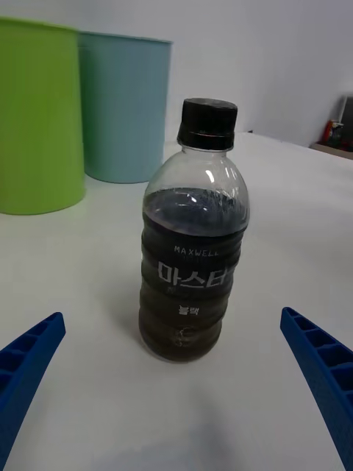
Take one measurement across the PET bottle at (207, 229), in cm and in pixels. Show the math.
Actual size: about 6.3 cm
Opposite edges: (143, 228), (244, 231)
Size in pixels = sqrt((244 - 143)^2 + (231 - 228)^2) = 101 px
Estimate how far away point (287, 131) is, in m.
1.142
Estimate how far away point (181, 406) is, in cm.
19.4
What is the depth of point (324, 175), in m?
0.647
